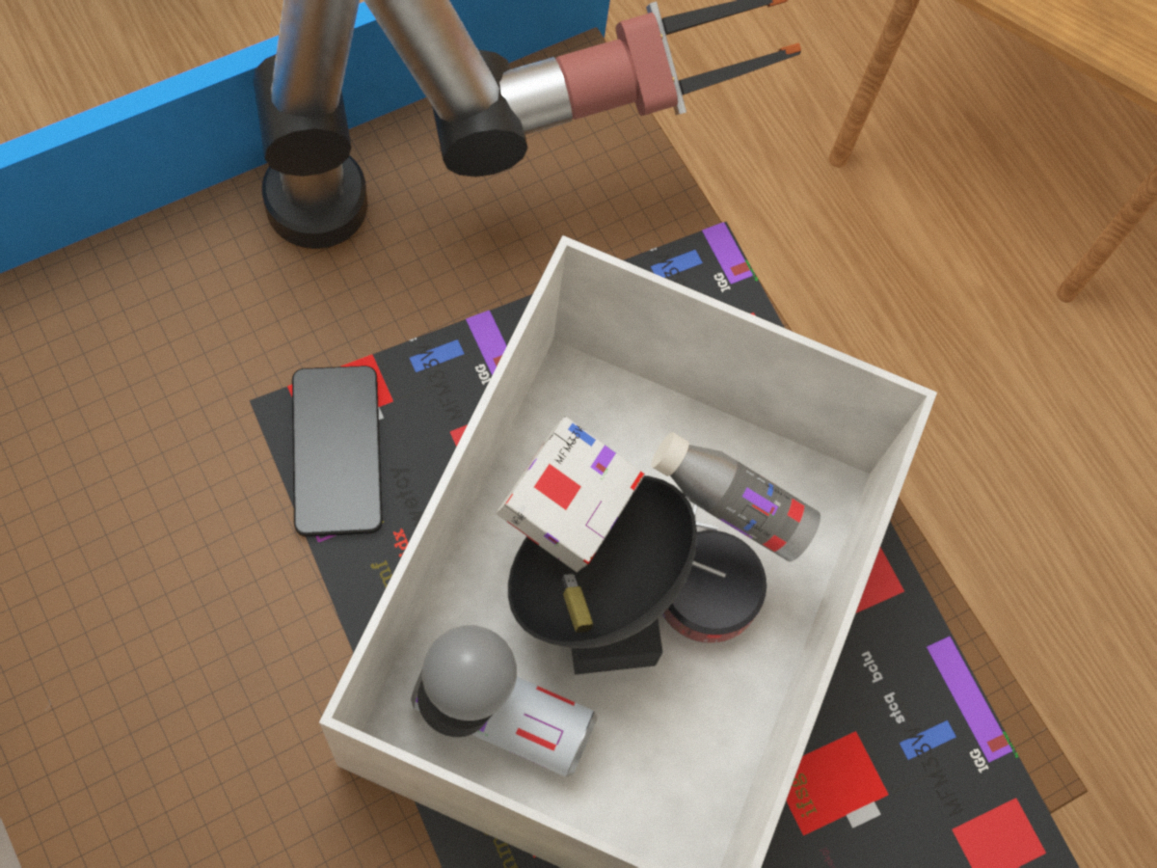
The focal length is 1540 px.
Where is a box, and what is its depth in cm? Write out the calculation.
Pixel: (571, 494)
Endpoints: (538, 544), (605, 445)
Size in the image = sqrt((605 - 538)**2 + (544 - 445)**2) = 120 px
Real size ~ 9.0 cm
Distance from the camera = focal length * real size / size in the image = 1540 * 9.0 / 120 = 115.5 cm
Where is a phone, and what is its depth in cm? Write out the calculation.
Pixel: (336, 451)
Endpoints: (332, 366), (338, 534)
Size in the image = sqrt((338 - 332)**2 + (534 - 366)**2) = 168 px
Real size ~ 14.4 cm
Distance from the camera = focal length * real size / size in the image = 1540 * 14.4 / 168 = 132.0 cm
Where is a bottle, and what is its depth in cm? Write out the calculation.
Pixel: (739, 497)
Endpoints: (659, 447), (811, 541)
Size in the image = sqrt((811 - 659)**2 + (541 - 447)**2) = 179 px
Real size ~ 13.1 cm
Distance from the camera = focal length * real size / size in the image = 1540 * 13.1 / 179 = 112.7 cm
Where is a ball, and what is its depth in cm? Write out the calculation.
Pixel: (470, 672)
Endpoints: (422, 672), (516, 672)
Size in the image = 516 - 422 = 94 px
Real size ~ 6.5 cm
Distance from the camera = focal length * real size / size in the image = 1540 * 6.5 / 94 = 106.5 cm
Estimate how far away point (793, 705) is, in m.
1.131
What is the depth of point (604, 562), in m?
1.176
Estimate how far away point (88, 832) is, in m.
1.132
